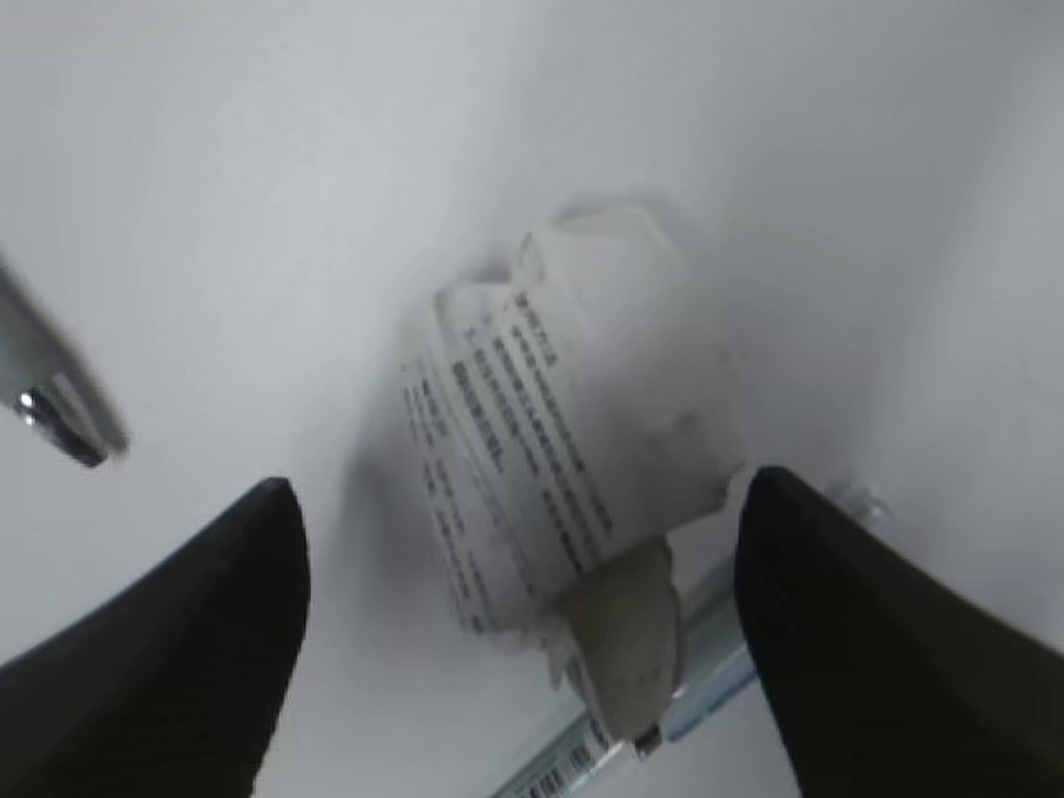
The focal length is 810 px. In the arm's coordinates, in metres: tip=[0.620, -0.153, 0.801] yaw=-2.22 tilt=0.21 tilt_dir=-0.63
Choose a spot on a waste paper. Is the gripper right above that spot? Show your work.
Waste paper: at (566, 449)
Going straight down, the gripper lands at: (527, 539)
Gap right in the image: about 0.006 m
Gap up in the image: about 0.014 m
Image right, in the arm's axes = (cos(yaw), sin(yaw)) = (cos(-2.22), sin(-2.22)) = (-0.605, -0.797)
Image up, in the arm's axes = (-sin(yaw), cos(yaw)) = (0.797, -0.605)
Move = gap right * image right + gap up * image up = 0.006 * (-0.605, -0.797) + 0.014 * (0.797, -0.605) = (0.008, -0.013) m
New position = tip + move = (0.620, -0.153) + (0.008, -0.013) = (0.628, -0.166) m
Length of the move = sqrt(0.008^2 + (-0.013)^2) = 0.015 m
Lined up (within 0.02 m)? 0.015 < 0.02, so yes
